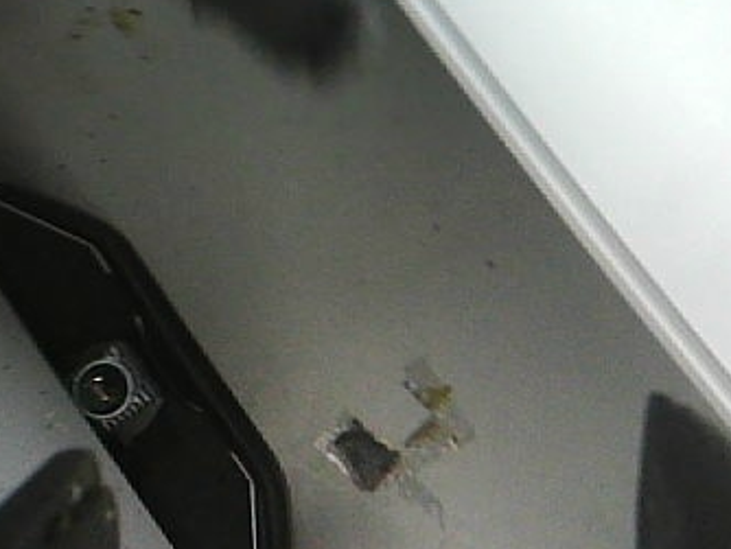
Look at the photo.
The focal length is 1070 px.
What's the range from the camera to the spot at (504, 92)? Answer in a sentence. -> From where the picture was taken, the spot at (504, 92) is about 43.0cm away.
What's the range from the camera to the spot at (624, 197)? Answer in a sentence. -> From where the picture was taken, the spot at (624, 197) is about 40.9cm away.
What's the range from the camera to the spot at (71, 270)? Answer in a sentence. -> From where the picture was taken, the spot at (71, 270) is about 98.4cm away.
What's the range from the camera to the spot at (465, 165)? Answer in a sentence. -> From where the picture was taken, the spot at (465, 165) is about 109.9cm away.
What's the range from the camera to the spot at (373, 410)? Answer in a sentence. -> From where the picture was taken, the spot at (373, 410) is about 107.3cm away.
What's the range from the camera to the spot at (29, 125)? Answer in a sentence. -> From where the picture was taken, the spot at (29, 125) is about 112.2cm away.
